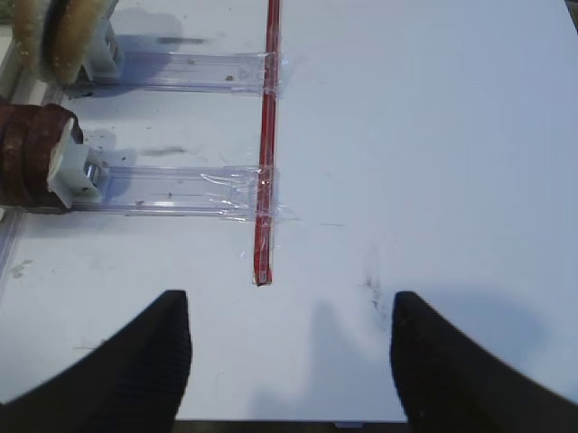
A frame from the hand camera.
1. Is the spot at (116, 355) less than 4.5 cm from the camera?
Nope.
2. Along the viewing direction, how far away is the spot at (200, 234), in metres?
0.293 m.
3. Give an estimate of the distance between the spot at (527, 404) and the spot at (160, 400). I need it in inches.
2.8 in.
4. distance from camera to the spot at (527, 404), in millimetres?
68 mm.
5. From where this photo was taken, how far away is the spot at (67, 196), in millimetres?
278 mm.
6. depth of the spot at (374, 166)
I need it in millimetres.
321 mm.
